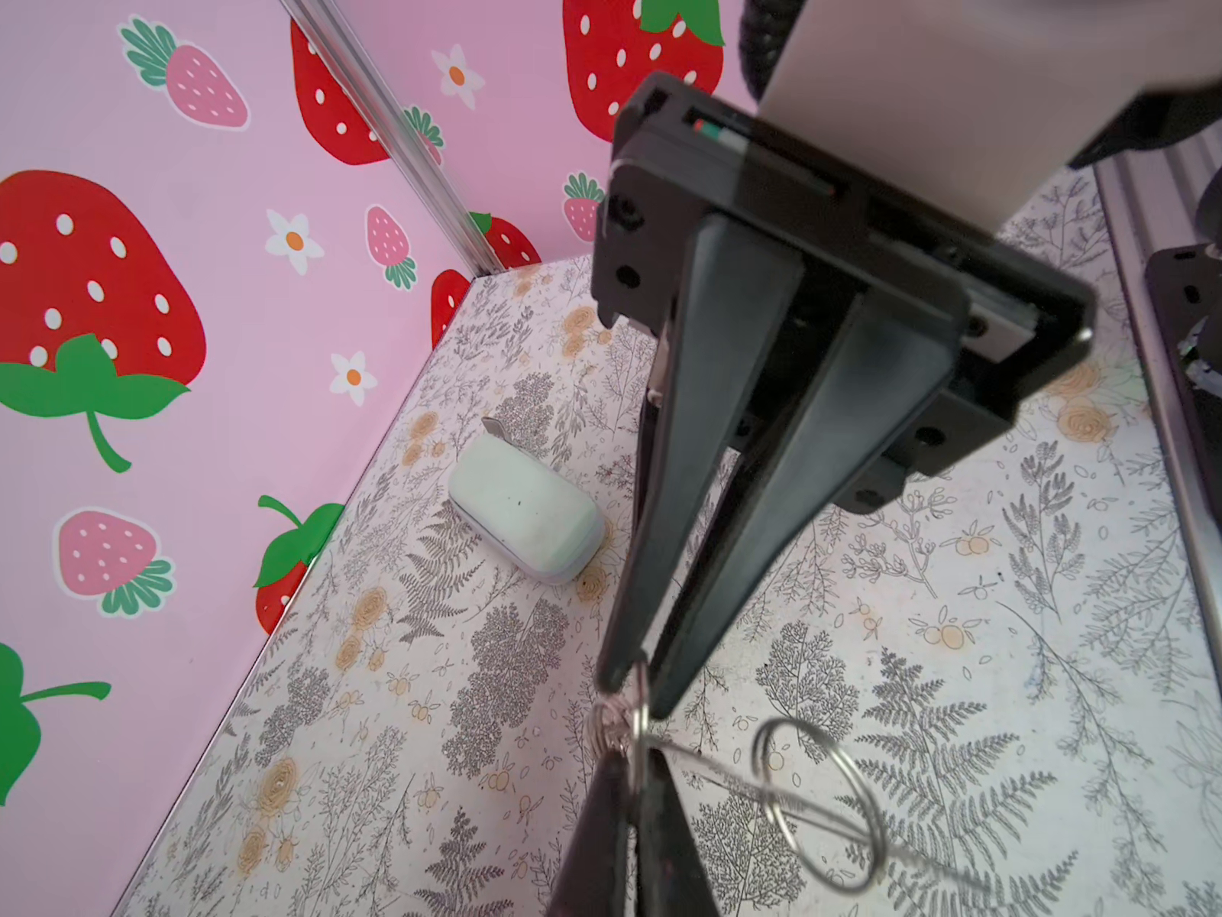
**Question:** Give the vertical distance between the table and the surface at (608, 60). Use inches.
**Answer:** Measured up from the table, the surface at (608, 60) is at 6.4 inches.

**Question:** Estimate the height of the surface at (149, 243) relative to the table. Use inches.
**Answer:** Measured up from the table, the surface at (149, 243) is at 10.2 inches.

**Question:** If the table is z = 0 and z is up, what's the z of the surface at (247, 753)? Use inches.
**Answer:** Relative to the table, the height of the surface at (247, 753) is 0.0 inches.

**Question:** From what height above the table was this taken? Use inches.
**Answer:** The camera is 13.3 inches above the table.

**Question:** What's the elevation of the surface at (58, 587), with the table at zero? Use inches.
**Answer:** Measured up from the table, the surface at (58, 587) is at 6.2 inches.

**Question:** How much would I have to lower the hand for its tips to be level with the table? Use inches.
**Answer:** To bring its tips level with the table, the hand must descend 9.4 inches.

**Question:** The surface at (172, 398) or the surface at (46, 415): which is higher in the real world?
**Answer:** The one that's higher is the surface at (46, 415).

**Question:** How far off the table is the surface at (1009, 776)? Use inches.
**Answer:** Measured up from the table, the surface at (1009, 776) is at 0.0 inches.

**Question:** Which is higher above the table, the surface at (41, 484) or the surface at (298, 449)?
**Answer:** The one that's higher is the surface at (41, 484).

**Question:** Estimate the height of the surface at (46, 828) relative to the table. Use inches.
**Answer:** Measured up from the table, the surface at (46, 828) is at 2.6 inches.

